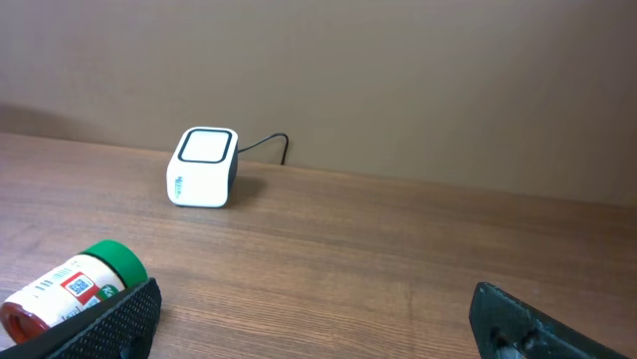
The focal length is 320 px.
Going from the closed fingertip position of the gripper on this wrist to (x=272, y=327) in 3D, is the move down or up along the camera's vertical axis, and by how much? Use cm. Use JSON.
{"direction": "down", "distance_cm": 10.5}

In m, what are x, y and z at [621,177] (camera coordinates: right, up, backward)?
(0.548, 0.003, -0.572)

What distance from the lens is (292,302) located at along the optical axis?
333 mm

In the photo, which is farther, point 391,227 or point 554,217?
point 554,217

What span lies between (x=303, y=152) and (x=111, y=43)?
1.320ft

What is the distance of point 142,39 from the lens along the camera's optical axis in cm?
57.5

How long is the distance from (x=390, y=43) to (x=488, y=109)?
203 mm

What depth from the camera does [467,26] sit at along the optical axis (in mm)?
501

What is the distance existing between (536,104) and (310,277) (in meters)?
0.48

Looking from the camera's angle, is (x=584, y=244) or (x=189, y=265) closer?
(x=189, y=265)

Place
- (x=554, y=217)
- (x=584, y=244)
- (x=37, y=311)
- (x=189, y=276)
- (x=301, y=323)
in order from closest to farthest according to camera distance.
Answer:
1. (x=37, y=311)
2. (x=301, y=323)
3. (x=189, y=276)
4. (x=584, y=244)
5. (x=554, y=217)

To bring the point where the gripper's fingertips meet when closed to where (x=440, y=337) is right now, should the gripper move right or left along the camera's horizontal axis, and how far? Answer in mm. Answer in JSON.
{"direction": "right", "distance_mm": 120}

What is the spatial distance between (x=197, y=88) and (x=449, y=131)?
0.47 meters

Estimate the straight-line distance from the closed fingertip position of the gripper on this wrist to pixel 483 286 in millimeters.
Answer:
47

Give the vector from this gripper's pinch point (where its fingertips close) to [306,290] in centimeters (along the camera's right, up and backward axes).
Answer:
(-1.0, -8.7, -25.5)

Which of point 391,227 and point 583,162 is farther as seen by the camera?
point 583,162

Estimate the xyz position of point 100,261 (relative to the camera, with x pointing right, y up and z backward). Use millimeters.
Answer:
(-184, -71, -273)

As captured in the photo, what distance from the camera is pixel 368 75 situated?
0.55 m

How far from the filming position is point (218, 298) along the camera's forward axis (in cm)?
33.0

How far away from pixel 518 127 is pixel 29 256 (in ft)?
2.39

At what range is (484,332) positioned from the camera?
0.09m

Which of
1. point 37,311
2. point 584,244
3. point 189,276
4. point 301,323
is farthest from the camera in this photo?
point 584,244

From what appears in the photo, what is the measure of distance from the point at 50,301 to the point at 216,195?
0.25 metres

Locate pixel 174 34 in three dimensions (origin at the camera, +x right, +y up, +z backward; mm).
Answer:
(-247, 253, -564)

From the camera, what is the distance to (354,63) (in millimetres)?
547

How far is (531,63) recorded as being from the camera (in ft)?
1.68

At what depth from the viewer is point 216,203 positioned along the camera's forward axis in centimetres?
47.9
